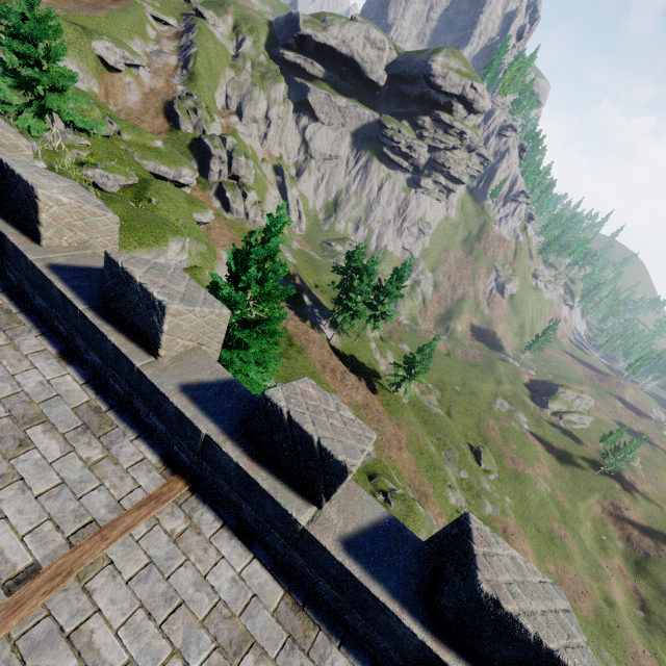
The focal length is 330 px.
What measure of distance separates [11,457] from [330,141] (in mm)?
82929

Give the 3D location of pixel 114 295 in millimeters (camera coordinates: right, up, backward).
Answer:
(-3082, 537, -4707)

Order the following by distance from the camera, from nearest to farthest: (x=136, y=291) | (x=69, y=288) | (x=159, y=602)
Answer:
(x=159, y=602) < (x=136, y=291) < (x=69, y=288)

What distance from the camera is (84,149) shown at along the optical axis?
91.7 feet

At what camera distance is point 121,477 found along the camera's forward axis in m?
4.38

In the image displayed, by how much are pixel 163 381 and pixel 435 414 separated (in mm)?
49492

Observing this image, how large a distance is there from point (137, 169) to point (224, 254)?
10241 millimetres

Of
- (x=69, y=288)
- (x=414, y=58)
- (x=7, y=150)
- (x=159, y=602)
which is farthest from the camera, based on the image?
(x=414, y=58)

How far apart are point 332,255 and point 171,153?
135ft

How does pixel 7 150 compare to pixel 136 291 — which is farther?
pixel 7 150

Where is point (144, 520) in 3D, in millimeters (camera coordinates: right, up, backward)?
(-2306, -2294, -4066)

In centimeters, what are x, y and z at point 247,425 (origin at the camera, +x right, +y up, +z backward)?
(-116, -124, -448)

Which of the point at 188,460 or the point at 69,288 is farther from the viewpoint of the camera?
the point at 69,288

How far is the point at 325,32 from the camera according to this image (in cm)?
6681

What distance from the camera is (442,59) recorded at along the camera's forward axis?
67.3 meters

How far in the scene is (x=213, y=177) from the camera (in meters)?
45.8

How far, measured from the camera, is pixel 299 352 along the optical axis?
3878 cm

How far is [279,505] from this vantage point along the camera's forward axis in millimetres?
3875

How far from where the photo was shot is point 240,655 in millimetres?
3574

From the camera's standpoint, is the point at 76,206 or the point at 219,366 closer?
the point at 219,366

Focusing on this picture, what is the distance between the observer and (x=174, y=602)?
12.0 ft

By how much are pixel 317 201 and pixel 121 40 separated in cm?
4179

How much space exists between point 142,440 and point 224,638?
265 centimetres
